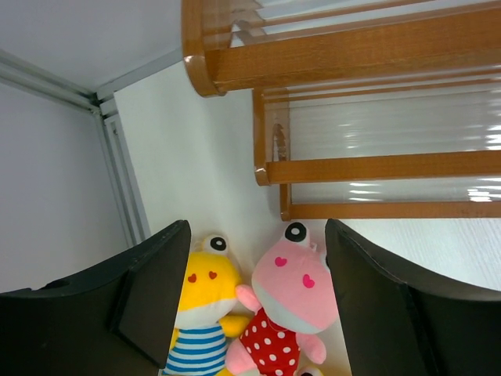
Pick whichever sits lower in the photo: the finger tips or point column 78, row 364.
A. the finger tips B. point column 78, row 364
B. point column 78, row 364
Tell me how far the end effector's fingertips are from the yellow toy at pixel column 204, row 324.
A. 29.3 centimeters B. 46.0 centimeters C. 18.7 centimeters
A. 29.3 centimeters
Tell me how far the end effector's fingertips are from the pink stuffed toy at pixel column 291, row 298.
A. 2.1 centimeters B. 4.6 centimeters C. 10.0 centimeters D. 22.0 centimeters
D. 22.0 centimeters
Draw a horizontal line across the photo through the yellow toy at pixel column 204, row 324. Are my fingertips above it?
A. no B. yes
B. yes
